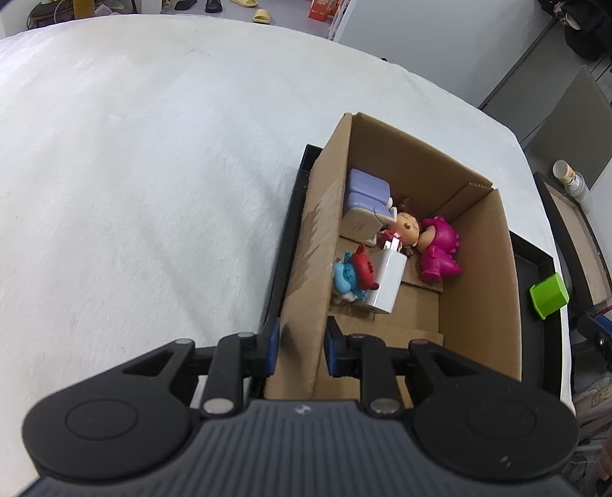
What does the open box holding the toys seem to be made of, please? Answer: It seems to be made of cardboard.
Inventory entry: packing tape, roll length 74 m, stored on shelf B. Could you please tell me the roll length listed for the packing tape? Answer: The listed roll length is 74 m.
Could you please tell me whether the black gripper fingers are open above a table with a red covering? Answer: The table covering is actually white, not red.
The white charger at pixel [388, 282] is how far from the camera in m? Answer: The camera is 0.200 meters from the white charger at pixel [388, 282].
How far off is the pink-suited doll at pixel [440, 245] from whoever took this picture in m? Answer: 0.241 meters, roughly.
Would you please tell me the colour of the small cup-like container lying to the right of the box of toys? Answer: It is bright green.
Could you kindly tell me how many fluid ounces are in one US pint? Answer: There are 16 US fluid ounces in one US pint.
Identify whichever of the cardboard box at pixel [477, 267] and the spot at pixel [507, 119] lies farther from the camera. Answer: That's the spot at pixel [507, 119].
